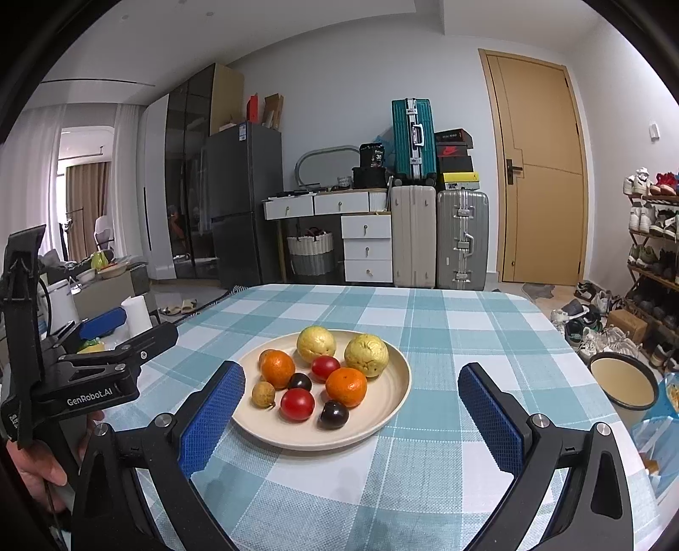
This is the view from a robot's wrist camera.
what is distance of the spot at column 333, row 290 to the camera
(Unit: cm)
The depth is 62 cm.
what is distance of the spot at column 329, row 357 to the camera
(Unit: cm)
The depth is 29 cm.
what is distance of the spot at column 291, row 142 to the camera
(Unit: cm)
The depth is 227 cm.
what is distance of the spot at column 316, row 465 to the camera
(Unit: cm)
The depth is 18 cm.
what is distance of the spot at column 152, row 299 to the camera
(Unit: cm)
The depth is 146 cm.
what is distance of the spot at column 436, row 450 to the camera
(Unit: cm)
The depth is 19 cm.
